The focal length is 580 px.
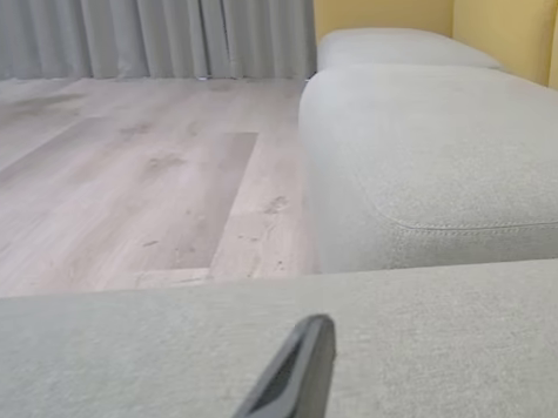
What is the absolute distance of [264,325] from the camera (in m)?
0.318

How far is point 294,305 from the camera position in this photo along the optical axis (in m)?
0.339

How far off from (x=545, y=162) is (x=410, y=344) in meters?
0.444

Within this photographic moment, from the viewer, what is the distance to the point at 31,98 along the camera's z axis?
315.1 cm

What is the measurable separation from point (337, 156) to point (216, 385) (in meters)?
0.599

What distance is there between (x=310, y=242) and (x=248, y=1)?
2479mm

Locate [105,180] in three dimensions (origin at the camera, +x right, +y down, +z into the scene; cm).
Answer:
(-48.0, -7.4, 186.8)

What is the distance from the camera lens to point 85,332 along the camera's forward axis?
339 millimetres

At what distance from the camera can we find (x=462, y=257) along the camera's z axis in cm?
53.4

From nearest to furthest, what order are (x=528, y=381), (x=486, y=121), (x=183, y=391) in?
1. (x=528, y=381)
2. (x=183, y=391)
3. (x=486, y=121)

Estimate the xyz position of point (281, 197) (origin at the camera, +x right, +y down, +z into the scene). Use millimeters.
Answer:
(10, -29, 1645)

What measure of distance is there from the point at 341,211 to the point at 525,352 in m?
0.465

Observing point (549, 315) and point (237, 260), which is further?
point (237, 260)

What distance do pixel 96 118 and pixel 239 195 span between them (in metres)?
1.219

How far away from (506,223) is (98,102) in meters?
2.678

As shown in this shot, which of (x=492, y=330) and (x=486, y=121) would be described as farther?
(x=486, y=121)

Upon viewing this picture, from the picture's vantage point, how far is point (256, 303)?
350mm

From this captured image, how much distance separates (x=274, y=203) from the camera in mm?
1610

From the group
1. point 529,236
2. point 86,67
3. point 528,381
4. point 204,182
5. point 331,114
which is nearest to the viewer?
point 528,381

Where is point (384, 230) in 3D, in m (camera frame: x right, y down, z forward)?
(0.104, 0.020, 0.576)

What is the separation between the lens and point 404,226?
0.565 m

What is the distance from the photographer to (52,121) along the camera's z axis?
8.686 ft

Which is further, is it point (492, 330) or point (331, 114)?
point (331, 114)
